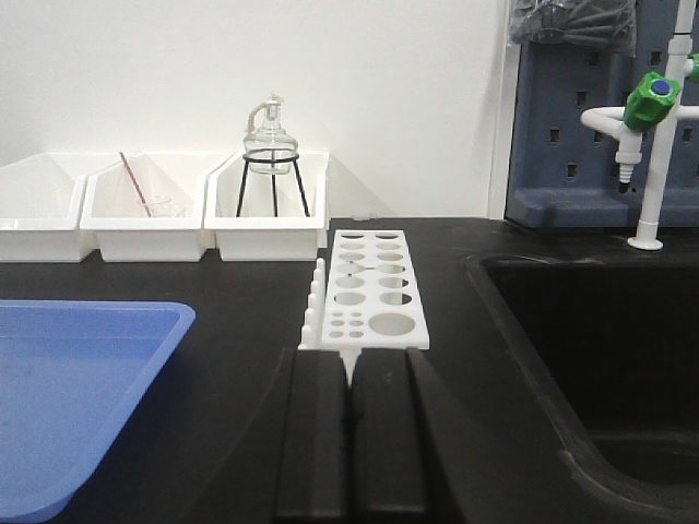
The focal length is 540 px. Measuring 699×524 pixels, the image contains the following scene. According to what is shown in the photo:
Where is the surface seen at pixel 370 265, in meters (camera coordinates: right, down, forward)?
(0.018, 0.015, 0.454)

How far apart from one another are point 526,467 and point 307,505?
34.3cm

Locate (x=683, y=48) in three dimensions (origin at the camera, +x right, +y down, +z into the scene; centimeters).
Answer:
(42.1, -25.2, 68.5)

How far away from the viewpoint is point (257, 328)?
0.56 metres

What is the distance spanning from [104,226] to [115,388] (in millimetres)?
306

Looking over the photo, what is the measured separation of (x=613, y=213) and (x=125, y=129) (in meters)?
0.78

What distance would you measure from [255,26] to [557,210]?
1.766 ft

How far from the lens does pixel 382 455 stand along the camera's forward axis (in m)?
0.08

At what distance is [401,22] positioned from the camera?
0.83 m

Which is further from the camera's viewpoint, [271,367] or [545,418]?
[271,367]

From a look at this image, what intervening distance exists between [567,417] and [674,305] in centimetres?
43.4

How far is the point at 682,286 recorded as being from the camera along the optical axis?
736 mm

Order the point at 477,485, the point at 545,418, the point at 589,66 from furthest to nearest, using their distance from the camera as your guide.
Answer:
the point at 589,66
the point at 545,418
the point at 477,485

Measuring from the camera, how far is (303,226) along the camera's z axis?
695mm

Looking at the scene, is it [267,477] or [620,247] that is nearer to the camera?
[267,477]

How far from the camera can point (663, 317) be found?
2.463ft

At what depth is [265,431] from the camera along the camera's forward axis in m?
0.09

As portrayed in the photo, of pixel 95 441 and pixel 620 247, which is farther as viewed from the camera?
pixel 620 247

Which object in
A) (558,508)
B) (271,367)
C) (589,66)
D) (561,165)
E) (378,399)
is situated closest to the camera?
(378,399)

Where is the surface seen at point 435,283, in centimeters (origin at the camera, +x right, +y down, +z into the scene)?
(10.6, 4.4, 66.8)

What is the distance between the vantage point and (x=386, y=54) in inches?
33.38

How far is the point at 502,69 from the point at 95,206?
2.063 ft

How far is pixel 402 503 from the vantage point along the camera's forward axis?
0.245 feet
